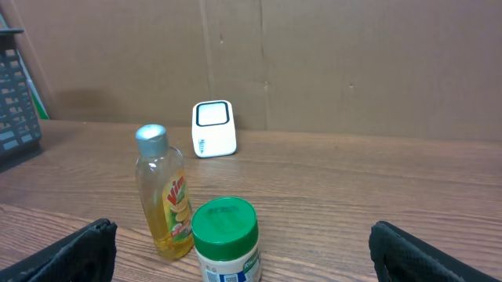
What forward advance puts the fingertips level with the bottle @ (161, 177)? Approx. 15.7 centimetres.
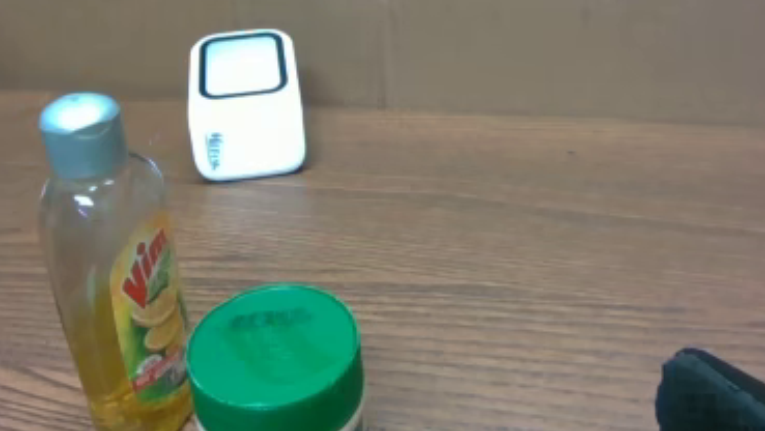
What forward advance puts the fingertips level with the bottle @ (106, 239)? Approx. 15.7 centimetres.
